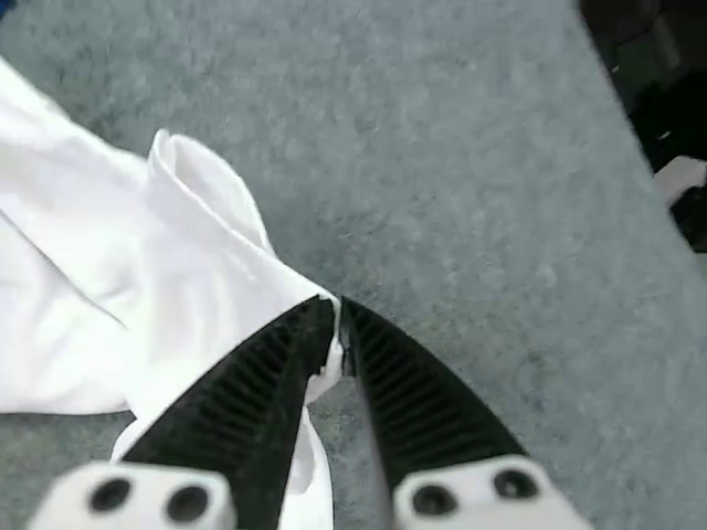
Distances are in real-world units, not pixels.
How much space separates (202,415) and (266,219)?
19.2 cm

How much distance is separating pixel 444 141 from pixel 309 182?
0.089 m

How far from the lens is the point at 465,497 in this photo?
7.3 centimetres

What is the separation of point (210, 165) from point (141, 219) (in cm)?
4.1

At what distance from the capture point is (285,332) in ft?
0.393

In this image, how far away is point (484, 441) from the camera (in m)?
0.088

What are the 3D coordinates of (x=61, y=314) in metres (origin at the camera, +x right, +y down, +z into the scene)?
(-0.131, 0.026, 0.231)

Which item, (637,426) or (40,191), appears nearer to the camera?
(40,191)

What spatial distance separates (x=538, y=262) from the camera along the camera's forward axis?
1.076 ft

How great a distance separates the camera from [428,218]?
0.305 m

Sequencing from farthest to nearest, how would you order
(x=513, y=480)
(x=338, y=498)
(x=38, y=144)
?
(x=338, y=498) → (x=38, y=144) → (x=513, y=480)

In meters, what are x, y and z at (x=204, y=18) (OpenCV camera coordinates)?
(-0.075, -0.126, 0.264)

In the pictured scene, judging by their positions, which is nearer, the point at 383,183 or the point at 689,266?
the point at 383,183

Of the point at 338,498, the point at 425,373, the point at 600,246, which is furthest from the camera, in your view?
the point at 600,246

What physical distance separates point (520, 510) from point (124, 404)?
21.5 cm

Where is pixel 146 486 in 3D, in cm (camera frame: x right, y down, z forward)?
(-3.0, 3.4, 7.4)

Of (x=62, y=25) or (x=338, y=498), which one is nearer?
(x=62, y=25)

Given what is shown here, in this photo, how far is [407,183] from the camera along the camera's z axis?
11.84 inches

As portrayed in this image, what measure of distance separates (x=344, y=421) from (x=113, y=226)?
0.163 metres

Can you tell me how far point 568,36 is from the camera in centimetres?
33.2

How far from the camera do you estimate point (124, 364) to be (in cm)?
23.3

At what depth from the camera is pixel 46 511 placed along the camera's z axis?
7.1 centimetres

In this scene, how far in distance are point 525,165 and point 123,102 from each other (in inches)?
9.40
